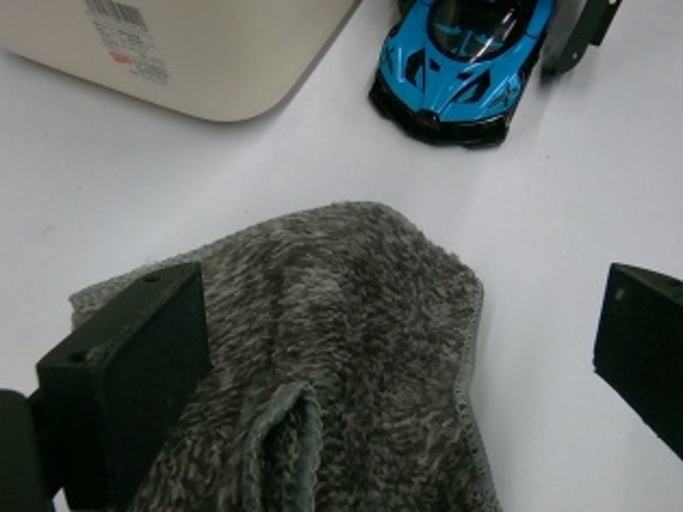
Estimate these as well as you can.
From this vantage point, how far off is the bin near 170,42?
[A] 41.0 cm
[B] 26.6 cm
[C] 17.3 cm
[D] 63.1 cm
[C]
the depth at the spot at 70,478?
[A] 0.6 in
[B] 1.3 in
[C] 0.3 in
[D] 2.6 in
[D]
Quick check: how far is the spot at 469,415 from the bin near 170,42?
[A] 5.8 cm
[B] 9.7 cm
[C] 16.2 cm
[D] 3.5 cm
[C]
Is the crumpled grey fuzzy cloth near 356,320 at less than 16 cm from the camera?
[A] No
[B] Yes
[B]
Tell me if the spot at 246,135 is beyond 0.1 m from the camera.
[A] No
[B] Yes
[B]
